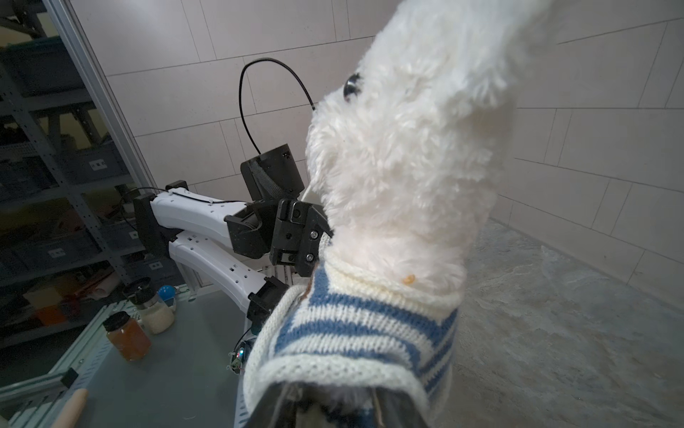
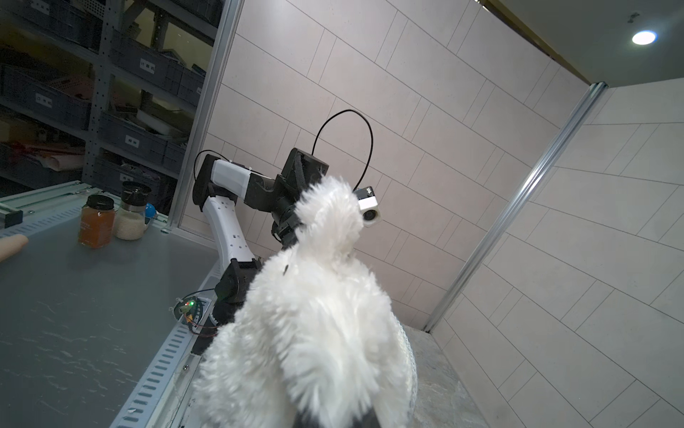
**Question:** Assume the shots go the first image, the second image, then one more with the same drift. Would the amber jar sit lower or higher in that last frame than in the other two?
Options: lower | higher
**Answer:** higher

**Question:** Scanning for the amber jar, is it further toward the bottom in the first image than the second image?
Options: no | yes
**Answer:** yes

